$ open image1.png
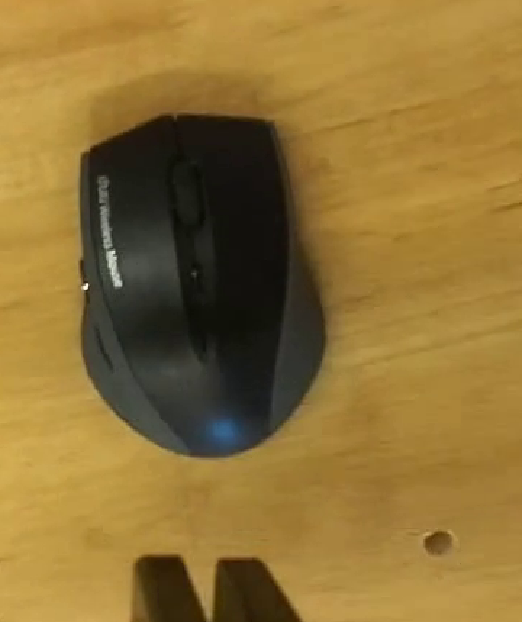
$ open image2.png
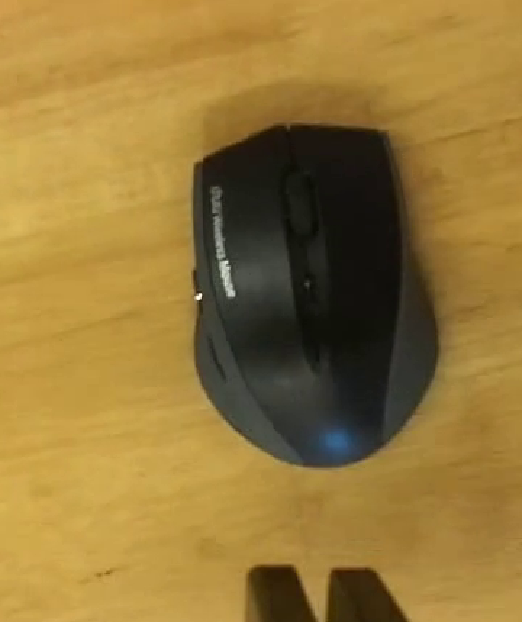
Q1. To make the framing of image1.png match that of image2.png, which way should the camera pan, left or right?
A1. Left.

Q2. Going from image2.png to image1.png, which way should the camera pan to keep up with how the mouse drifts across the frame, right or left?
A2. Left.

